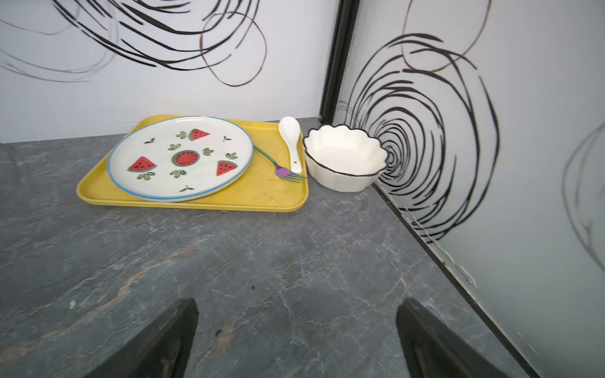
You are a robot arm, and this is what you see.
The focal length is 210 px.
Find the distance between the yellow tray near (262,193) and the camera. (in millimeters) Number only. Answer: 311
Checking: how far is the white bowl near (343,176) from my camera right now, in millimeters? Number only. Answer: 300
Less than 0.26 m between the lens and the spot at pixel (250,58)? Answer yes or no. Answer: No.
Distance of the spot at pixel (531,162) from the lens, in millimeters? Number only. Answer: 216
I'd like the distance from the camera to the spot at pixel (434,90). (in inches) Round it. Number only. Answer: 12
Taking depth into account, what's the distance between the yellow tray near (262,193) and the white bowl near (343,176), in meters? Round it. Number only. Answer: 0.12
